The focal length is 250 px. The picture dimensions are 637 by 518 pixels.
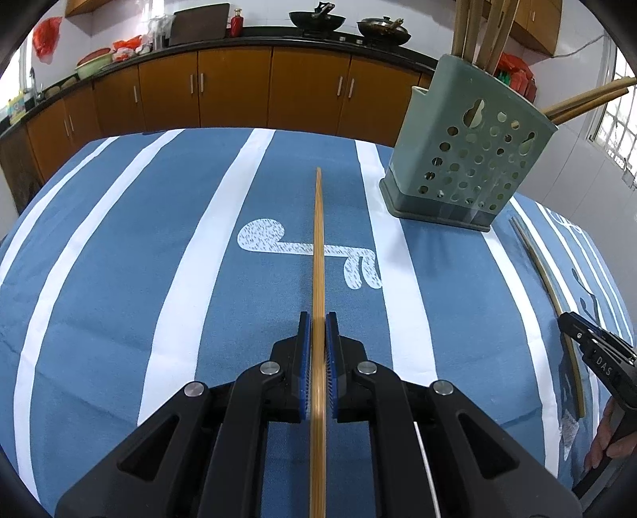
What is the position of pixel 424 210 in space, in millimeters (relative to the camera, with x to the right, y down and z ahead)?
(94, -43, 201)

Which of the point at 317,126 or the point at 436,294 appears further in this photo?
the point at 317,126

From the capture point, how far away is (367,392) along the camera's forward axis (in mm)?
66

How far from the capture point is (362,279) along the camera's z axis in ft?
0.512

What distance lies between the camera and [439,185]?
180 mm

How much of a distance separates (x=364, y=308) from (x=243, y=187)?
0.141 metres

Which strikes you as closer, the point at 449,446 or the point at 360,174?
the point at 449,446

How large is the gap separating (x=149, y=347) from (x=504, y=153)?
0.284 m

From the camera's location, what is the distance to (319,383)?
0.097 m

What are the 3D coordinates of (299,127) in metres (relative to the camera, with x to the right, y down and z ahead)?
(-0.098, -0.706, 1.190)

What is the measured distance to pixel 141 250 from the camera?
14.2cm

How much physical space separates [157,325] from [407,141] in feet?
0.719

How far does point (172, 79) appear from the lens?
84.8cm

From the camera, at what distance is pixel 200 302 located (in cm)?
12.8

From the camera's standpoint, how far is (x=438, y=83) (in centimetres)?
11.9

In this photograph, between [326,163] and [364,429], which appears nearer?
[364,429]

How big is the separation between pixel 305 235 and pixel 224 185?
0.091 m
